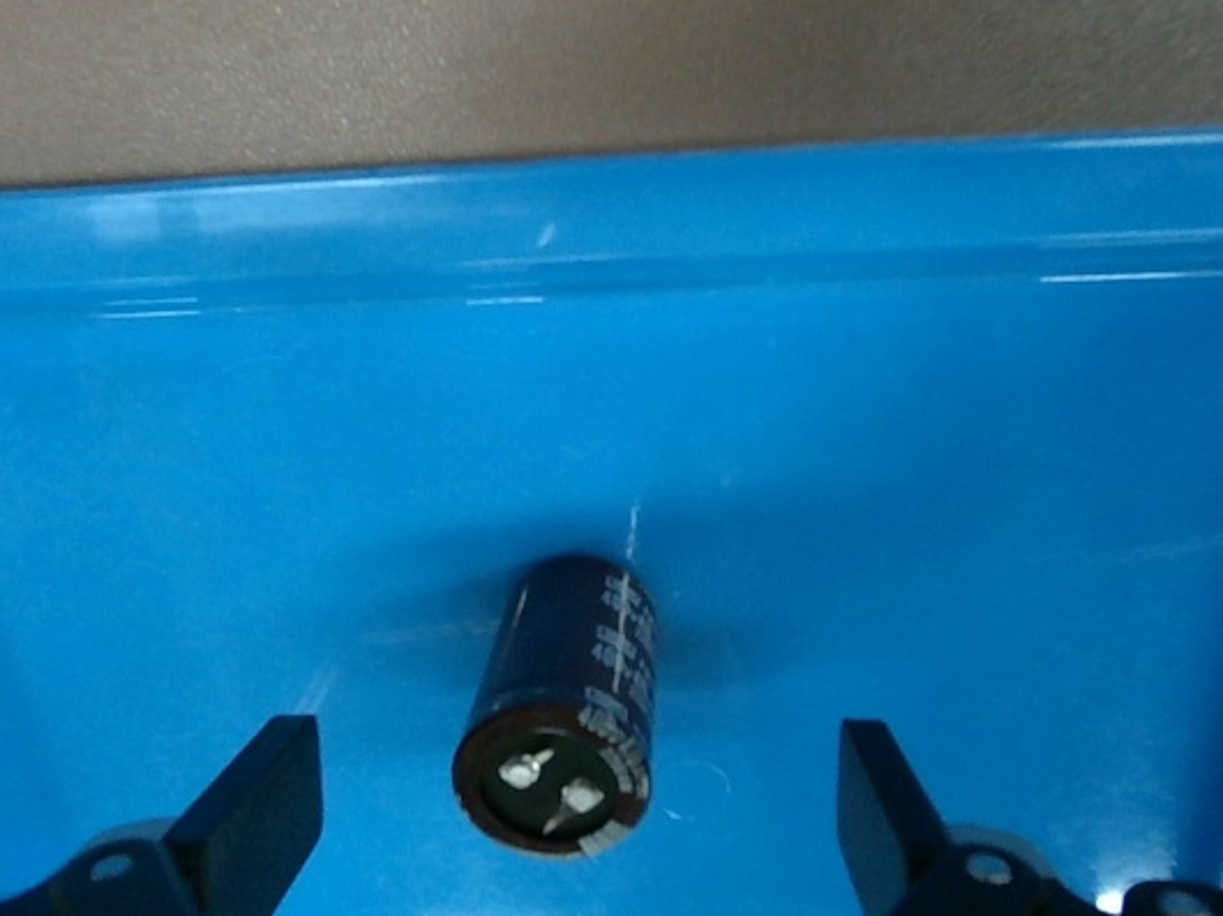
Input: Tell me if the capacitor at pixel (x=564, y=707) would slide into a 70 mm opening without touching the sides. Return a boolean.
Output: True
